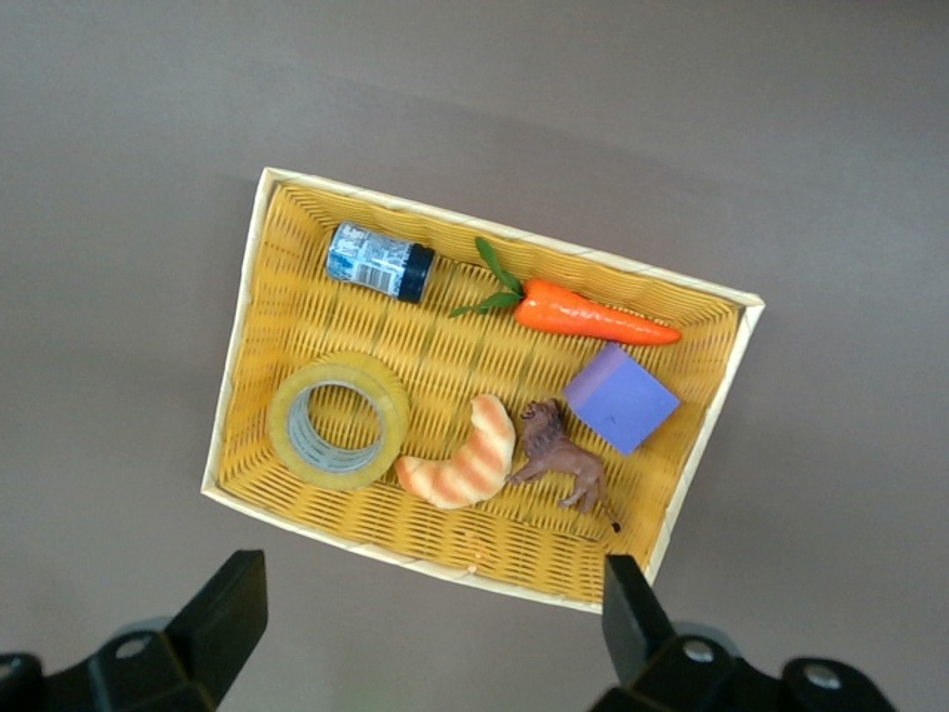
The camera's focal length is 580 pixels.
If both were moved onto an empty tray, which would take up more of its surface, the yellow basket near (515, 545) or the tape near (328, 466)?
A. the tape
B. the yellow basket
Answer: B.
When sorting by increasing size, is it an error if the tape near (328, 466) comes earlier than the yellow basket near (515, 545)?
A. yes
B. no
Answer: B.
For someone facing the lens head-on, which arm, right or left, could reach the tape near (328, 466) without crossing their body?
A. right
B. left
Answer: A.
